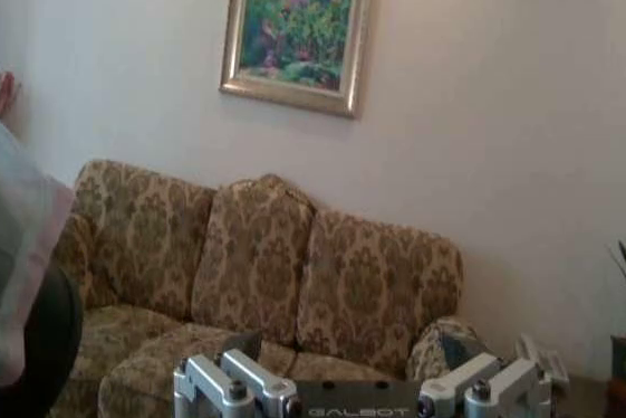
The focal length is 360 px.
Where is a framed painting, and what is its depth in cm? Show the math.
Location: (298, 8)
Opposite edges: (227, 21), (364, 38)
Size in the image = sqrt((364 - 227)^2 + (38 - 21)^2) = 138 px
True size: about 77.7 cm
Distance = focal length * true size / size in the image = 360 * 77.7 / 138 = 202.7 cm
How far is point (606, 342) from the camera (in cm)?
189.6
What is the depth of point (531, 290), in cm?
193.2
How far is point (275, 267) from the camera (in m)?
1.760
